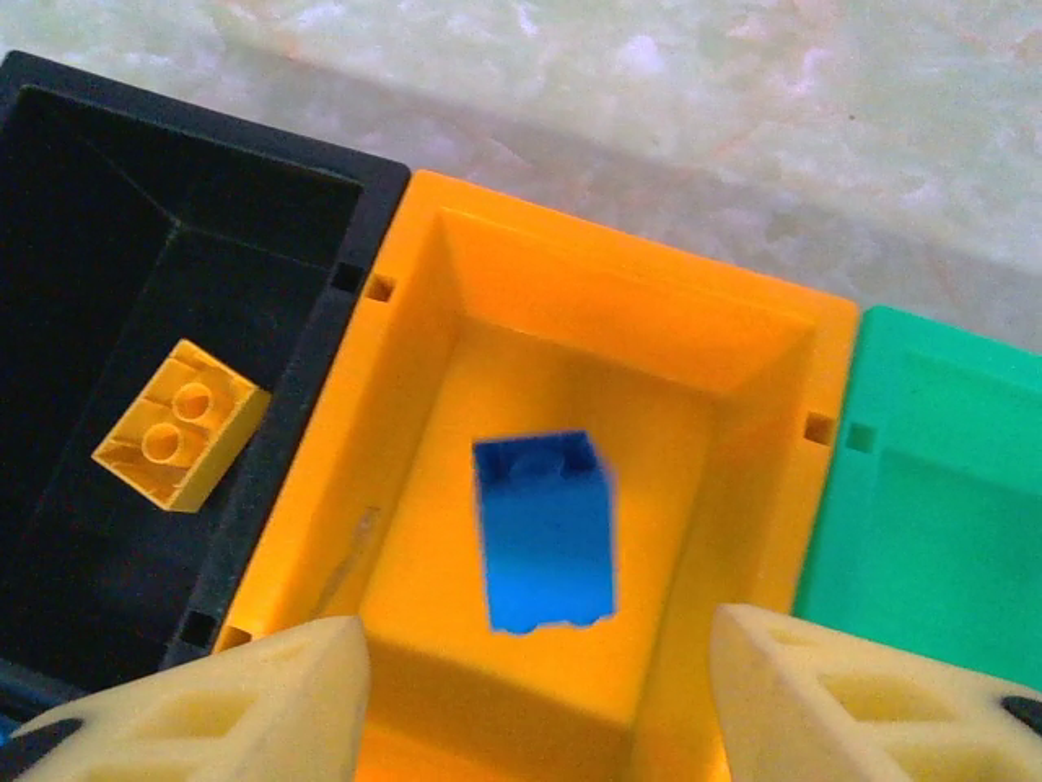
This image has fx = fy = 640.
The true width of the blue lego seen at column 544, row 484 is 31mm.
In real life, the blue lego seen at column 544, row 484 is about 47mm long.
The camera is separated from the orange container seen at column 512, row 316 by 219mm.
